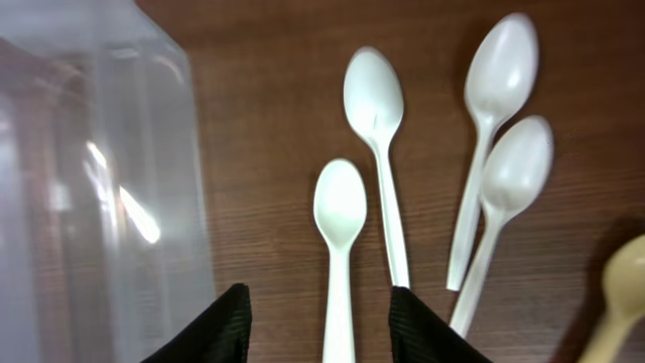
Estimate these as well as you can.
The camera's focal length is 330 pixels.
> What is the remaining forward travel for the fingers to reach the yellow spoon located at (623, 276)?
It's 7.9cm.
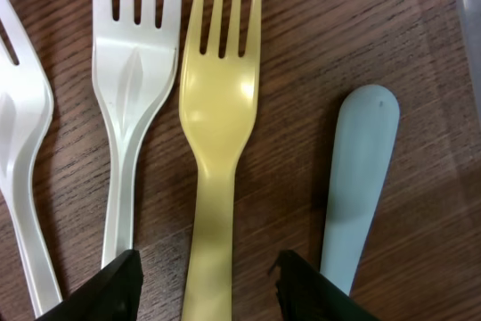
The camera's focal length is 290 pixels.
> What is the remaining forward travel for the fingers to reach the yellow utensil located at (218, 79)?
It's 2.4cm.
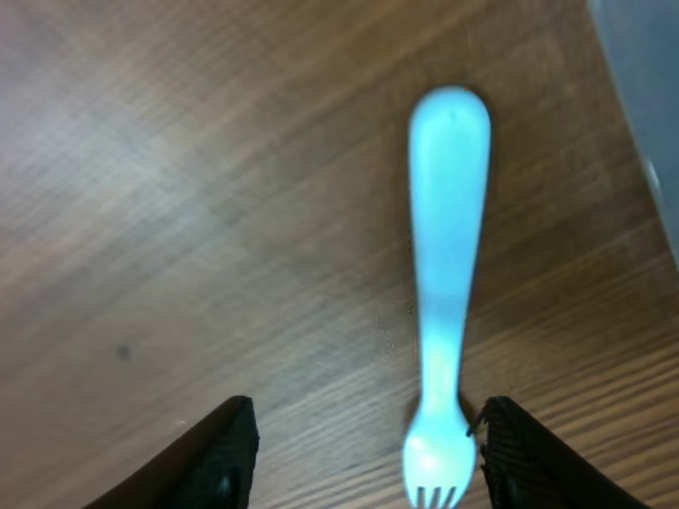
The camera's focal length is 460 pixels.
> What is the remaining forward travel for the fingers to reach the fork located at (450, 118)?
It's 5.5cm.
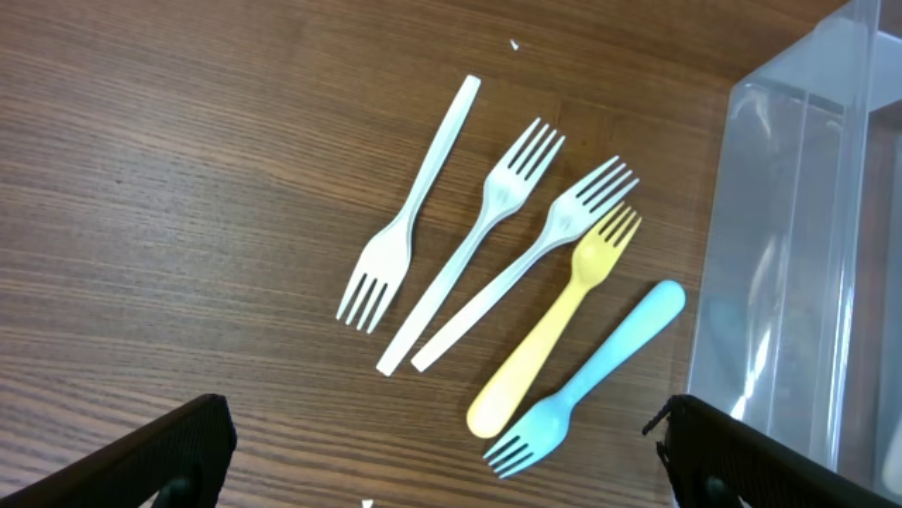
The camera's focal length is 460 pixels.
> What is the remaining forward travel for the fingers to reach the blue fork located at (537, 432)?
It's 11.0cm.
